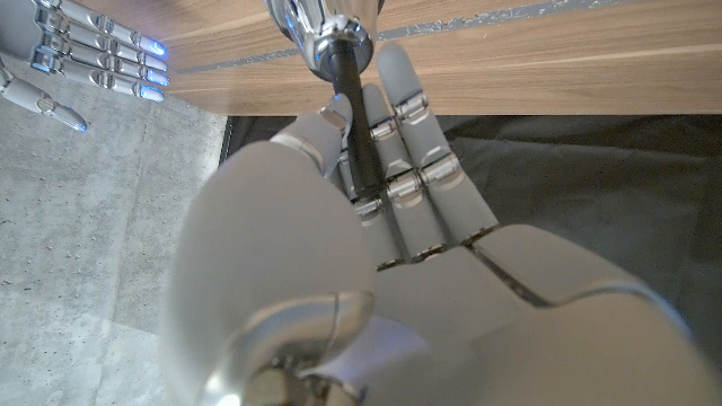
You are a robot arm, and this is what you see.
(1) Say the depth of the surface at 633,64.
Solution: ~332 mm
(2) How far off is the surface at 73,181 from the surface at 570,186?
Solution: ~1148 mm
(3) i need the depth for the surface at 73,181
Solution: ~653 mm
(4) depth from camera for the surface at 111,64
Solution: ~322 mm
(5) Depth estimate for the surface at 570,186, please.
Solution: ~467 mm
